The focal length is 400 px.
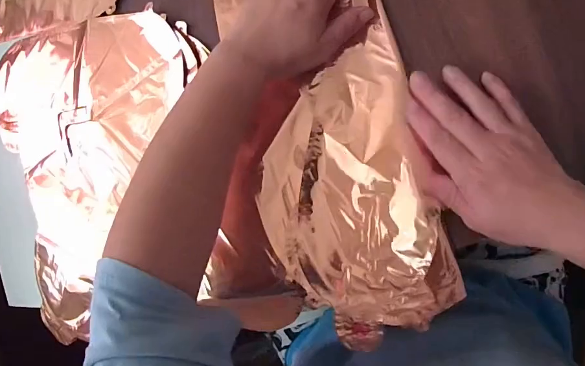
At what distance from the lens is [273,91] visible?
0.353 metres

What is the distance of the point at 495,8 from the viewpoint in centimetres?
28.8

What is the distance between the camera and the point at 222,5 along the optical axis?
36.5cm

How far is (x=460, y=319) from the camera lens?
36.6 cm

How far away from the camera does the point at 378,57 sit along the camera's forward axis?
1.046 ft

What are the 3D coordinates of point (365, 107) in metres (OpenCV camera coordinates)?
(0.060, -0.062, 0.323)

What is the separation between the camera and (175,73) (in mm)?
374

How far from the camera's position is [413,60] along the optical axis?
314 millimetres

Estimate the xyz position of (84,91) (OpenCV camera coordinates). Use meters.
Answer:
(-0.250, -0.089, 0.412)

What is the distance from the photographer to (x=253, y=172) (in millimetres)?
356

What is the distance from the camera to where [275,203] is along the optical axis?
13.82 inches
